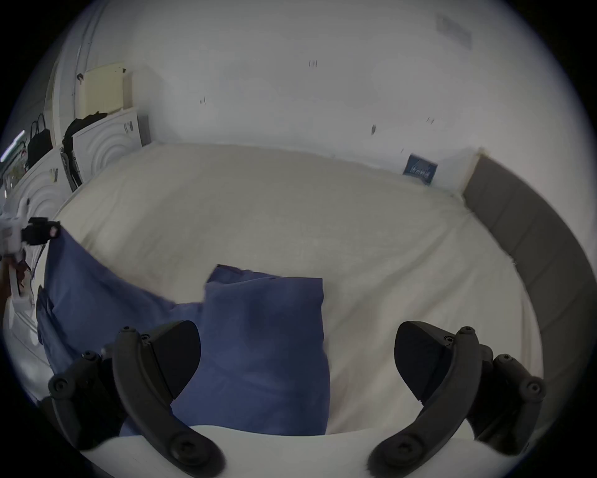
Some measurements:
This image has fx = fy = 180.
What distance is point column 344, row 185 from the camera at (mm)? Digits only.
514
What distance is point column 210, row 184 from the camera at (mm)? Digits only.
442
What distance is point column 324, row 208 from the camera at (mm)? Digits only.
409
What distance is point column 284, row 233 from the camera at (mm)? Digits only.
332
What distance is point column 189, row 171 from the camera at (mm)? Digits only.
497
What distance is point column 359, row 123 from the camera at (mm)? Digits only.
704
